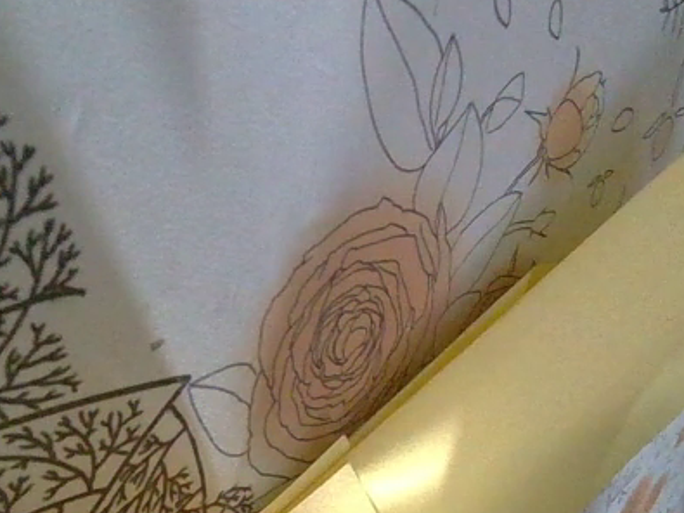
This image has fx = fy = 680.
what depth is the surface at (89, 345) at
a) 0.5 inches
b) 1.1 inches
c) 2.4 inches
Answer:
c
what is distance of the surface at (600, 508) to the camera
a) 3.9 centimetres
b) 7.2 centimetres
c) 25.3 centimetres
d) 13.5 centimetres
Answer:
c
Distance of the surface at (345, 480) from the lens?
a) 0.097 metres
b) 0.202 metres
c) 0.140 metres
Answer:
a
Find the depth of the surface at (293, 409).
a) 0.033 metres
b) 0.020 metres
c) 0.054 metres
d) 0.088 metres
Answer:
d
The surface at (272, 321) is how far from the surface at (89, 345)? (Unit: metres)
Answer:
0.024 metres
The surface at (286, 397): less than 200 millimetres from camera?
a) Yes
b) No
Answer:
a
